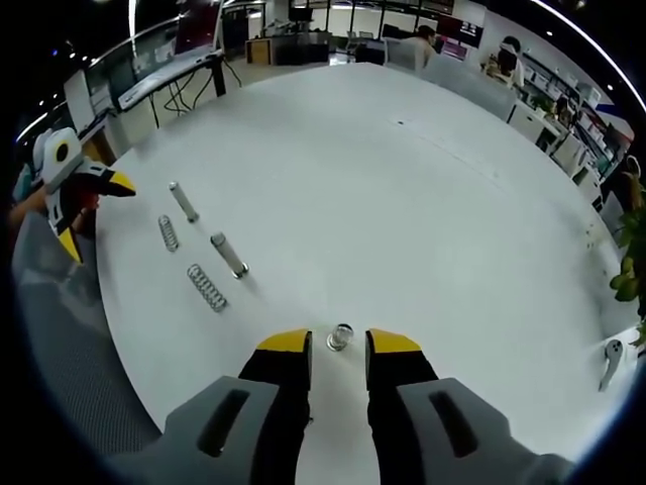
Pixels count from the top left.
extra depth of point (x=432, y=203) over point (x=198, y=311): 0.086 m
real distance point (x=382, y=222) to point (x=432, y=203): 0.082 m
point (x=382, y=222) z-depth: 0.227 m
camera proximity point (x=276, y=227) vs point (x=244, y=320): point (x=244, y=320)
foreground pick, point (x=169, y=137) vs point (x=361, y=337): point (x=361, y=337)
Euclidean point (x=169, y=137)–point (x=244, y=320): 0.464 m
